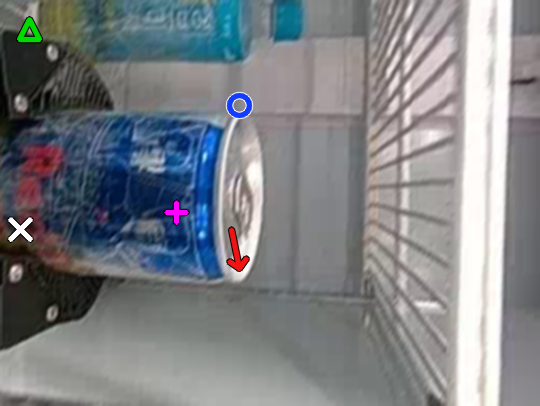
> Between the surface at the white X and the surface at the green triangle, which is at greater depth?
the surface at the green triangle
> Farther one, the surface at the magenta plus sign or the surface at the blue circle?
the surface at the blue circle
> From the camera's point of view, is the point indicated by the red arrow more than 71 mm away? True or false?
true
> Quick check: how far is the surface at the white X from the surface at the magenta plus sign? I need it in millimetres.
50 mm
